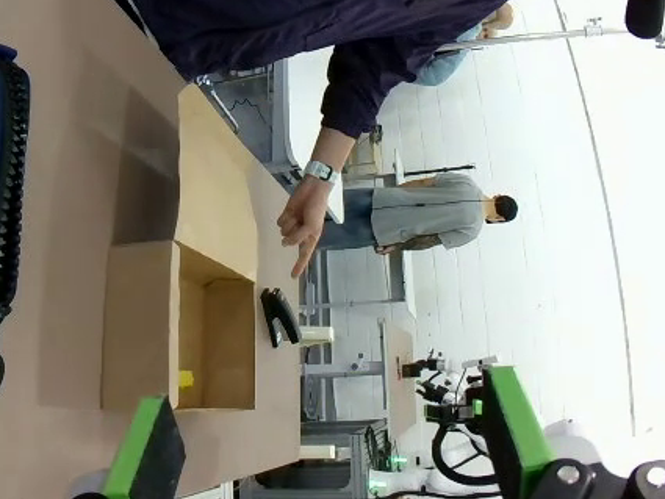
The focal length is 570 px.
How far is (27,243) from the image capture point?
0.47 m

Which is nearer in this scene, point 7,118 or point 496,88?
point 7,118

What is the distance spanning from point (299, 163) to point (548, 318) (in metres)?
3.20

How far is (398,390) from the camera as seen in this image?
8.736 ft

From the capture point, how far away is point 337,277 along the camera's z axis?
4.45m

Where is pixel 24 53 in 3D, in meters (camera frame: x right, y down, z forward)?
(-0.297, -0.187, 0.467)

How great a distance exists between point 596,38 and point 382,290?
284.7 cm

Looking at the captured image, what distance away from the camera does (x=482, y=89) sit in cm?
452.7

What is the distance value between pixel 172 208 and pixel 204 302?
0.15 meters

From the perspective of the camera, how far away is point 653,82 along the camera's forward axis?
4.06 meters

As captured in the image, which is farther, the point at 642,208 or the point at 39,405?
the point at 642,208

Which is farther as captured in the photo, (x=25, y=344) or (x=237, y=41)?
(x=237, y=41)

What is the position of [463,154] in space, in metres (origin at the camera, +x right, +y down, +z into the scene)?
(1.063, -0.766, 4.451)

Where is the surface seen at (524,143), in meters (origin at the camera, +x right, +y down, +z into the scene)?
(1.544, -0.844, 4.312)

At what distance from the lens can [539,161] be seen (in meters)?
4.25

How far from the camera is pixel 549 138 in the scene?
425.5 centimetres

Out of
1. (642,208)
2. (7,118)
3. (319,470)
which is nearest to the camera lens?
(7,118)

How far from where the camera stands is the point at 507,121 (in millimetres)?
4393

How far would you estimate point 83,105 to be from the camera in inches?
22.20

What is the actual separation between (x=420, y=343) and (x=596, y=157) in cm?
202.2

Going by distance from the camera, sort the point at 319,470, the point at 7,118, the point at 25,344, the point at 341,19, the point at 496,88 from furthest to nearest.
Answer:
the point at 496,88 > the point at 319,470 > the point at 341,19 > the point at 25,344 > the point at 7,118

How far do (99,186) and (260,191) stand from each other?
0.52m

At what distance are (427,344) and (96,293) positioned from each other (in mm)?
3819
